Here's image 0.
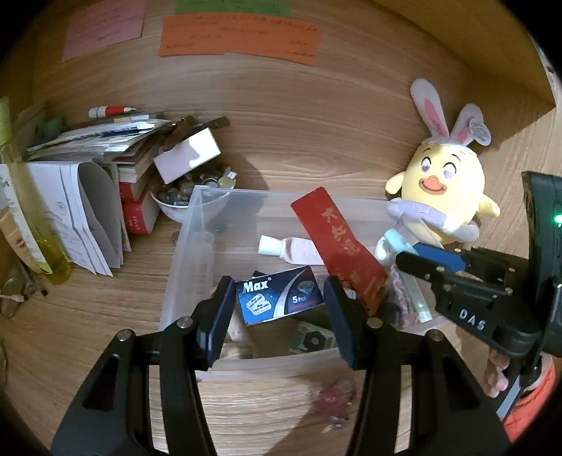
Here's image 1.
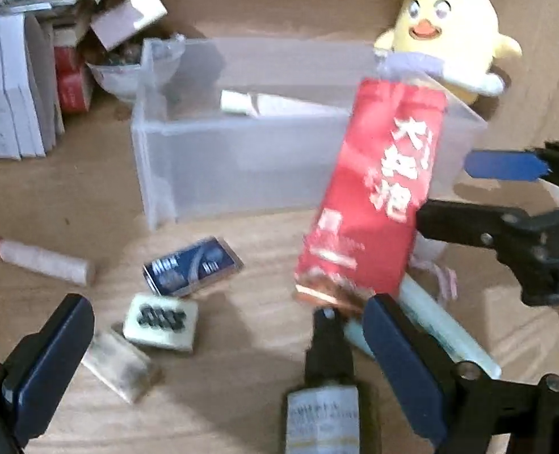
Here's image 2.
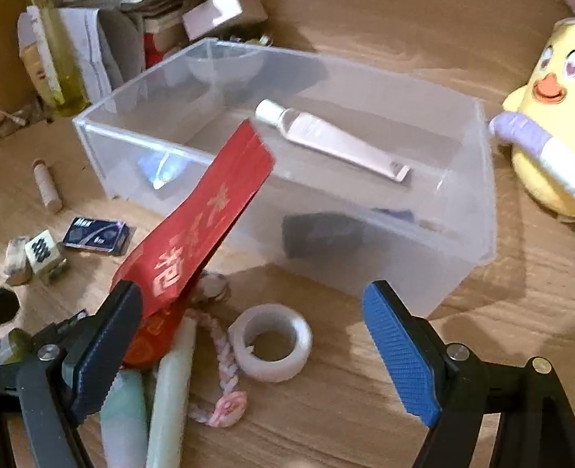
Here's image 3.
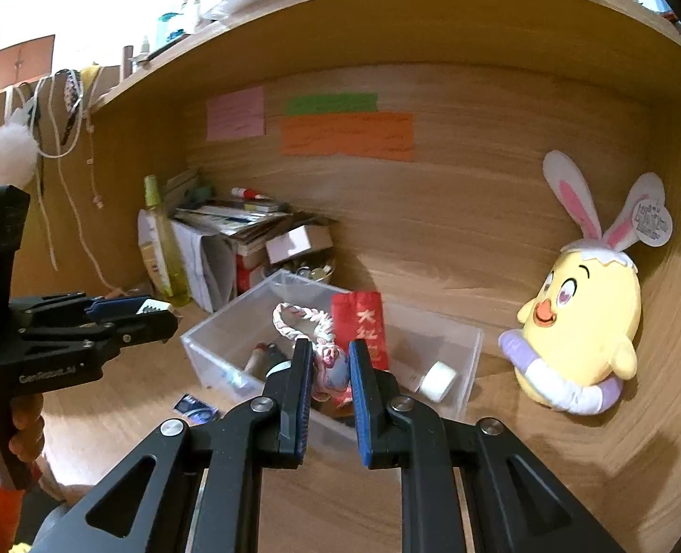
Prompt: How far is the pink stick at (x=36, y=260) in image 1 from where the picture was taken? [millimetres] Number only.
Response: 170

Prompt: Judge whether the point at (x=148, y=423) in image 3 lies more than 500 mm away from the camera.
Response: nope

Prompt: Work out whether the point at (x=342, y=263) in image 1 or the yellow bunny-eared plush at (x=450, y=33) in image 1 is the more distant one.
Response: yellow bunny-eared plush at (x=450, y=33) in image 1

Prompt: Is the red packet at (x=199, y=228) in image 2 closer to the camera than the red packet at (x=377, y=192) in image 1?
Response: yep

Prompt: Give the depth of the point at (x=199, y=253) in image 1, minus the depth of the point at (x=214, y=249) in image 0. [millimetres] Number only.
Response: -33

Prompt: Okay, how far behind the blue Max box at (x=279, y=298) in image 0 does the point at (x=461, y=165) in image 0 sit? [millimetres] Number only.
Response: 110

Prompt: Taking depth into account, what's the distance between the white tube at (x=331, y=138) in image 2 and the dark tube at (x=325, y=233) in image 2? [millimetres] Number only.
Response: 141

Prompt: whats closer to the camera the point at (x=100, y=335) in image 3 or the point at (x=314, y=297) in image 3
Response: point at (x=100, y=335) in image 3

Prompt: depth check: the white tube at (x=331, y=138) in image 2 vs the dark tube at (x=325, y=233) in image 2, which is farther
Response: white tube

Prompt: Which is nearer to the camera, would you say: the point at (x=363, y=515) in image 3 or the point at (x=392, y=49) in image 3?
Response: point at (x=363, y=515) in image 3

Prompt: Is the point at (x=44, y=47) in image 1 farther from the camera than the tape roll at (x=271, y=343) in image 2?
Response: yep

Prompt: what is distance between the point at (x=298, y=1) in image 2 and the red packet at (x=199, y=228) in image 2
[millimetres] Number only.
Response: 324

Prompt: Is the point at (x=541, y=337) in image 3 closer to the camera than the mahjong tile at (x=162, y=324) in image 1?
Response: nope

